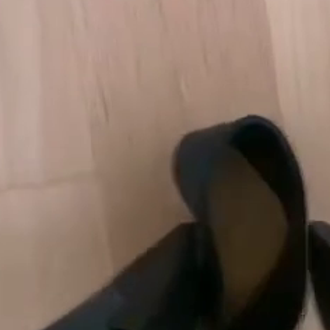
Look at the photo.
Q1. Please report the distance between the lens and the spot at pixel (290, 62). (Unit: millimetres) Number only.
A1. 111

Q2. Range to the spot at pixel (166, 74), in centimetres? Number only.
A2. 10.9

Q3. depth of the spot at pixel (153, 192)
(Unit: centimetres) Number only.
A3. 11.1

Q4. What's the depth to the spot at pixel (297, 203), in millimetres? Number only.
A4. 105

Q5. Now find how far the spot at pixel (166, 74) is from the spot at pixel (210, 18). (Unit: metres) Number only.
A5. 0.017

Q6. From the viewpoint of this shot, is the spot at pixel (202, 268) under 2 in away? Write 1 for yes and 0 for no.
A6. 0

